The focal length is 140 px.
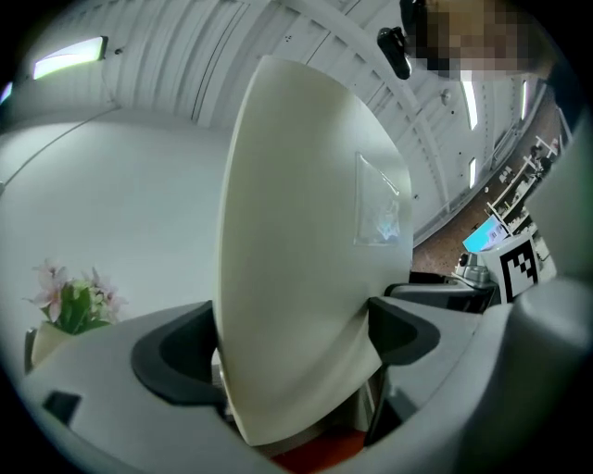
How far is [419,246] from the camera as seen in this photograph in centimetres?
412.9

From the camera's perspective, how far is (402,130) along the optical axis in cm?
139.2

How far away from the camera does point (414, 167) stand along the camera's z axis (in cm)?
188.9

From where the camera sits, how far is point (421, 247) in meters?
4.059

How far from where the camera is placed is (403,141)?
1.503 metres
